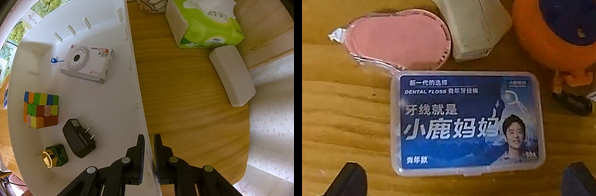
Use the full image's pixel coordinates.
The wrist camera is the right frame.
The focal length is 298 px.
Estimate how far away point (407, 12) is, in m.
0.20
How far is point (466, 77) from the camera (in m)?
0.17
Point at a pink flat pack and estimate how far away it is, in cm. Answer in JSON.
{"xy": [396, 40], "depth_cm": 18.9}
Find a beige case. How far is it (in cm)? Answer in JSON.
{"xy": [471, 16], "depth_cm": 19.4}
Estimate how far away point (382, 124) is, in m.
0.19
